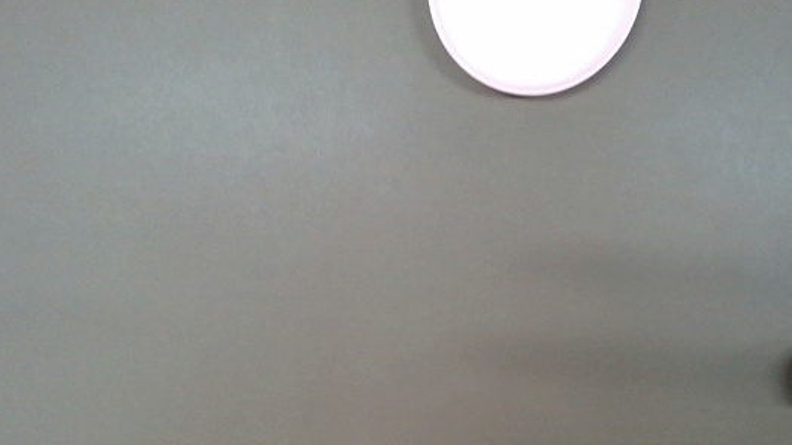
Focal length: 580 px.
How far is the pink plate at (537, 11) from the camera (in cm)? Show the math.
Actual size ≈ 18.9 cm
Edge pixels: (432, 20), (635, 20)
Apparent size = 635 − 432 = 203 px
Distance from the camera = focal length × actual size ÷ apparent size = 580 × 18.9 ÷ 203 = 54.0 cm
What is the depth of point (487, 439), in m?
0.660
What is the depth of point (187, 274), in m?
0.627
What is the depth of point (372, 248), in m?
0.615
